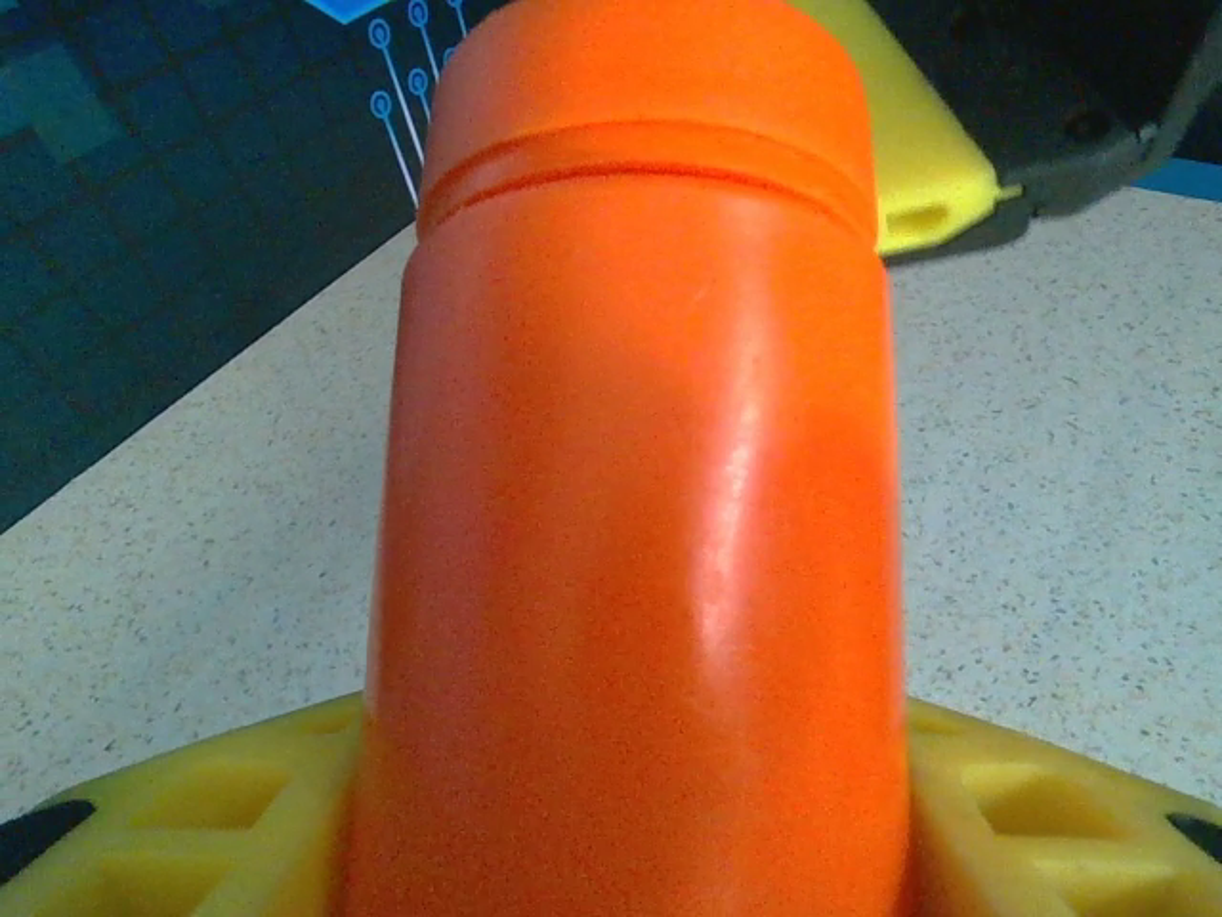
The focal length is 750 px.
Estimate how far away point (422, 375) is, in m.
0.07
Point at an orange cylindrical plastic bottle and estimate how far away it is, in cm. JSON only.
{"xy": [634, 698], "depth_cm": 5.5}
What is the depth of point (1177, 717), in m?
0.27
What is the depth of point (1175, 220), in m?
0.46
